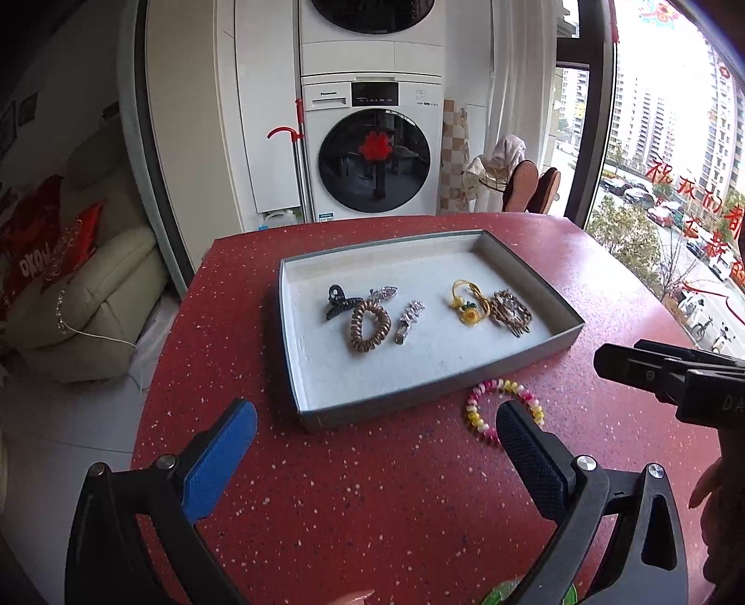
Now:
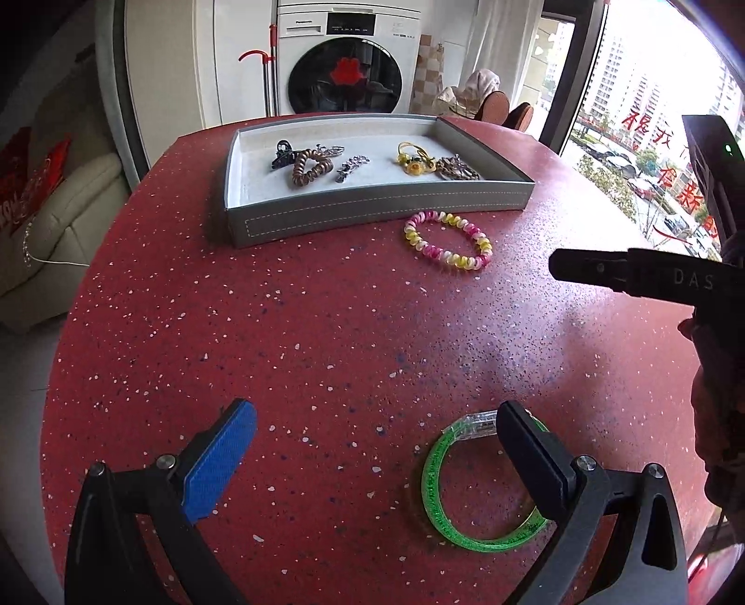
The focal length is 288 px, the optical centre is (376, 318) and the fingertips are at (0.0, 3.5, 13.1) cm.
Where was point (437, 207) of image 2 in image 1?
[495, 375]
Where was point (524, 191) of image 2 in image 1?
[576, 333]
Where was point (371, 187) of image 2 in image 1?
[439, 382]
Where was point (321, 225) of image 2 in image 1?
[389, 410]
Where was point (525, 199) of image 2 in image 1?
[574, 338]
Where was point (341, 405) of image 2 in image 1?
[418, 579]
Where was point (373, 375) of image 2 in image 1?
[442, 556]
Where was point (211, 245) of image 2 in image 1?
[280, 423]
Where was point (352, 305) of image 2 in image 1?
[424, 498]
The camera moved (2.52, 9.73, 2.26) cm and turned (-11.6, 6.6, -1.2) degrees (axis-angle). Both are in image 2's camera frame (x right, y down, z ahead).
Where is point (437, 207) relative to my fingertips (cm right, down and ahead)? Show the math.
Match in image 1: (495, 375)
Lens distortion: too large to triangulate
Estimated depth ≈ 22.9 cm
Right of the camera ≈ 5.2 cm
Down from the camera ≈ -9.5 cm
Offset = (right, down, depth) - fingertips = (5.2, -9.5, 22.9) - (0.0, 3.5, 13.1) = (5.2, -13.0, 9.8) cm
If I closed now, would that point be between the fingertips? no
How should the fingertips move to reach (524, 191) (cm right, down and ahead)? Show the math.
Match in image 1: (576, 333)
Lens distortion: too large to triangulate
Estimated depth ≈ 24.4 cm
Right of the camera ≈ 15.2 cm
Down from the camera ≈ -13.0 cm
Offset = (right, down, depth) - fingertips = (15.2, -13.0, 24.4) - (0.0, 3.5, 13.1) = (15.2, -16.5, 11.3) cm
If I closed now, would that point be between the fingertips? no
